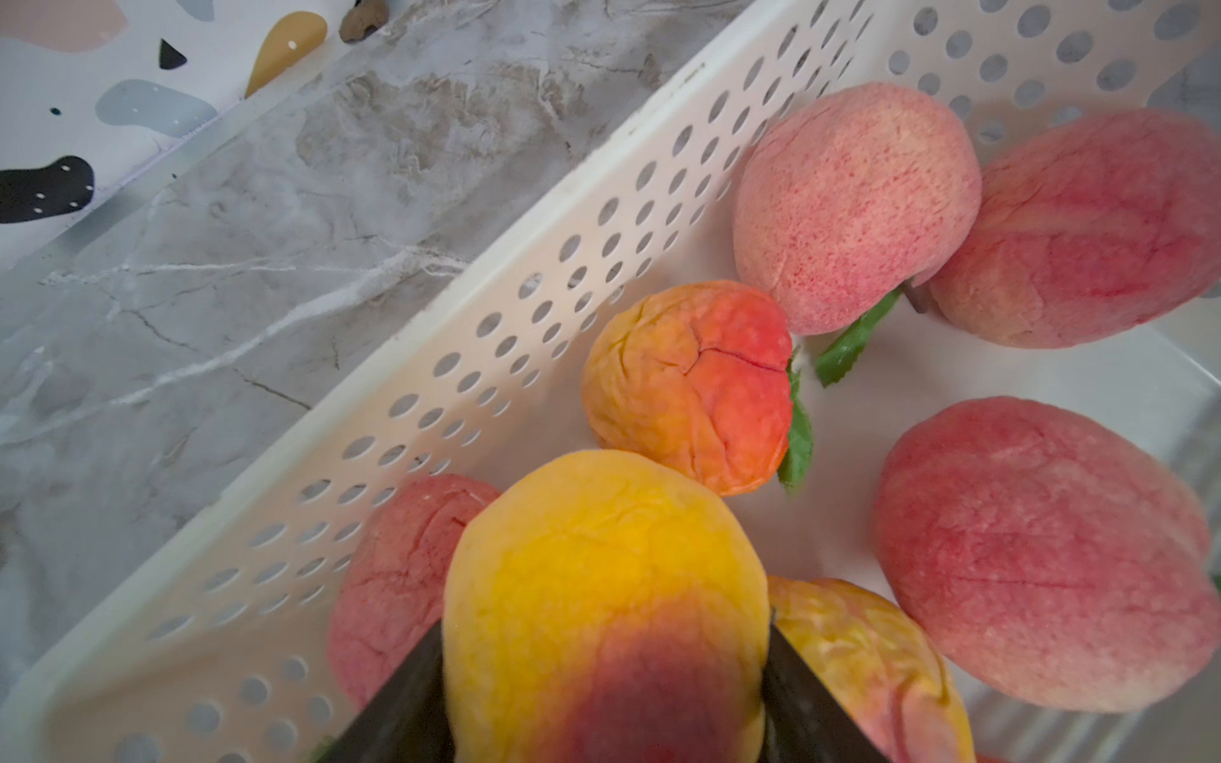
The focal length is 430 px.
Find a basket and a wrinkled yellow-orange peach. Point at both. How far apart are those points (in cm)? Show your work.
Basket: pixel (485, 348), depth ≈ 11.4 cm
Wrinkled yellow-orange peach: pixel (684, 379), depth ≈ 11.5 cm
Difference in the image plane ≈ 5.4 cm
Depth difference = 11.5 - 11.4 = 0.1 cm
Distance = √(difference in the image plane² + depth difference²) = √(5.4² + 0.1²) = 5.4 cm
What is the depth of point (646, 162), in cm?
10.9
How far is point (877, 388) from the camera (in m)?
0.165
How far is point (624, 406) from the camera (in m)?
0.119
